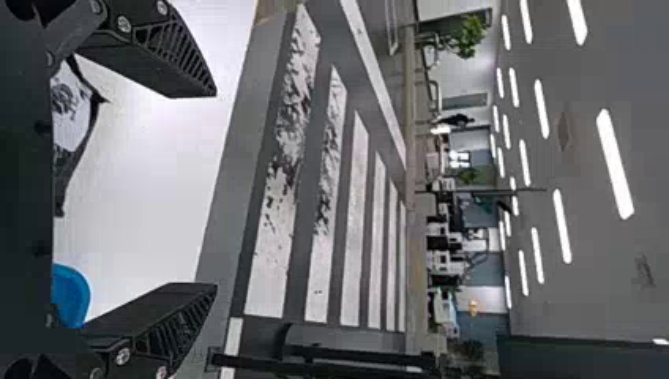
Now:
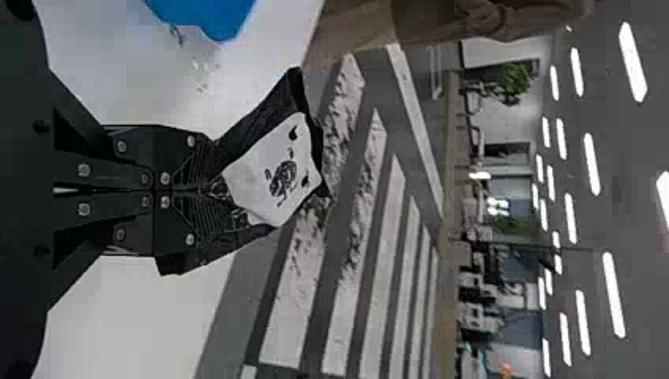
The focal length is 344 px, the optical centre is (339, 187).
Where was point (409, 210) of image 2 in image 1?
[375, 166]
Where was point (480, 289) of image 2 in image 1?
[446, 237]
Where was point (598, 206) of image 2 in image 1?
[548, 148]
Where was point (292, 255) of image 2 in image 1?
[266, 212]
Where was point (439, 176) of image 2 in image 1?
[401, 132]
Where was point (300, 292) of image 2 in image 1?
[277, 247]
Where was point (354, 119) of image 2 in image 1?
[313, 77]
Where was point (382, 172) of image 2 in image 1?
[346, 130]
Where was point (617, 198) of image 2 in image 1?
[564, 139]
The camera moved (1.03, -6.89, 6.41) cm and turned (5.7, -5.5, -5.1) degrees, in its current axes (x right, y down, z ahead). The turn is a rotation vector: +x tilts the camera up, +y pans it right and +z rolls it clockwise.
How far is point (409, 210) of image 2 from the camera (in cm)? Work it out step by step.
Match in image 1: (375, 166)
Lens distortion: small
Corrected for the turn = (375, 166) rotated by (-5.7, 5.5, 5.1) degrees = (409, 205)
Disparity in y = 205 - 210 = -5 px, too small to triangulate
Estimated depth ≈ 452.3 cm
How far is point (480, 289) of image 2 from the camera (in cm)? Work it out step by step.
Match in image 1: (446, 237)
Lens distortion: small
Corrected for the turn = (446, 237) rotated by (-5.7, 5.5, 5.1) degrees = (479, 286)
Disparity in y = 286 - 289 = -3 px, too small to triangulate
Estimated depth ≈ 859.5 cm
